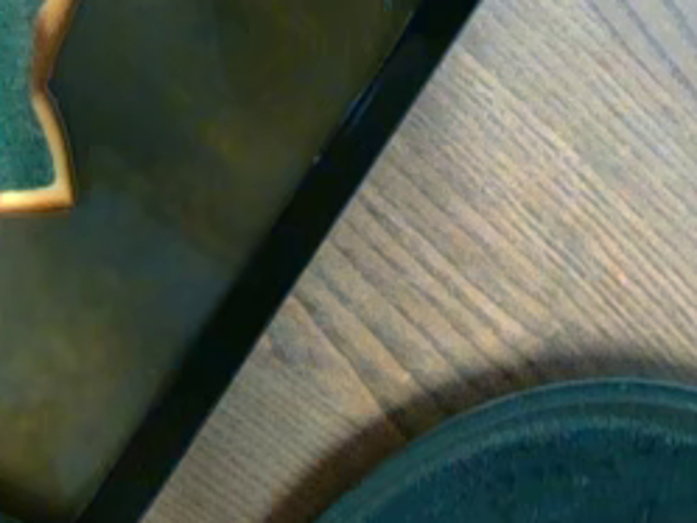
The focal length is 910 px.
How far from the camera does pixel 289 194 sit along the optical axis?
326 millimetres

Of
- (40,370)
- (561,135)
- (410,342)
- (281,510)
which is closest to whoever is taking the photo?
(40,370)

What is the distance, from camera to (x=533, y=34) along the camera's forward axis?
38.2cm

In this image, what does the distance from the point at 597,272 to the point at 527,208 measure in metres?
0.040

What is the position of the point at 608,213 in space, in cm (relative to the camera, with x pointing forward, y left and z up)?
(39.0, -10.2, 1.8)

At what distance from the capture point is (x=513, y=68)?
37.7cm

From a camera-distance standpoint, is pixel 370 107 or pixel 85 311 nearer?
pixel 85 311

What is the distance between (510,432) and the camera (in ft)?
1.160

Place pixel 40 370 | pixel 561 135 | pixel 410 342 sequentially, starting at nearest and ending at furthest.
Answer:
pixel 40 370, pixel 410 342, pixel 561 135

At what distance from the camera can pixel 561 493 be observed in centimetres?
36.5

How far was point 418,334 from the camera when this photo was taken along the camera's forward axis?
0.348 metres

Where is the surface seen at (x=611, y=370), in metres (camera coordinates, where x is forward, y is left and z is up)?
(0.385, -0.103, -0.045)

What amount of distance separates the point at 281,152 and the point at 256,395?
86 mm

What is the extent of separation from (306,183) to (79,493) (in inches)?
5.25

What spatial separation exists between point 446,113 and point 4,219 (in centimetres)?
17.1

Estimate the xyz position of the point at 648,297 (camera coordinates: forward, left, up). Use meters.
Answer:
(0.395, -0.119, -0.016)

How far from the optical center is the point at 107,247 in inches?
11.69

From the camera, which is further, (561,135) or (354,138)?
(561,135)

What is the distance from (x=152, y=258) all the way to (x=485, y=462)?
14.8 cm

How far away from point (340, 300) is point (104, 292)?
3.43 inches

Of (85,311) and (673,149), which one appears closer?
(85,311)

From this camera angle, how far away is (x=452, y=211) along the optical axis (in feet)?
1.177

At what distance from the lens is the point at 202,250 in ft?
1.021
